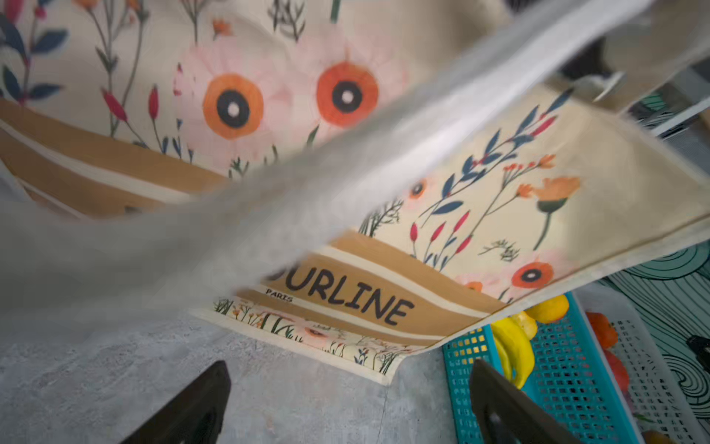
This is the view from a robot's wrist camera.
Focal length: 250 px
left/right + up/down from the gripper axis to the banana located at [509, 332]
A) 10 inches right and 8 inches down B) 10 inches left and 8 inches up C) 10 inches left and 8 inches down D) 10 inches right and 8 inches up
A
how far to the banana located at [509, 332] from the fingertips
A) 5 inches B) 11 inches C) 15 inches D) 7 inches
C
